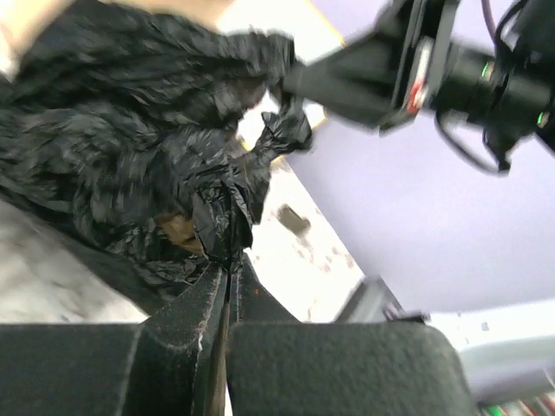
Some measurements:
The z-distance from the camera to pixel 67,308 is 33 cm.
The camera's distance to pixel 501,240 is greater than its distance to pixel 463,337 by 27 cm.
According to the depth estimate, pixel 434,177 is 76 cm from the camera.
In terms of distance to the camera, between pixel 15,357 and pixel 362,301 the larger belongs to pixel 362,301.
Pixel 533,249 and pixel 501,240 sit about 5 cm from each other.
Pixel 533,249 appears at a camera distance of 71 cm.
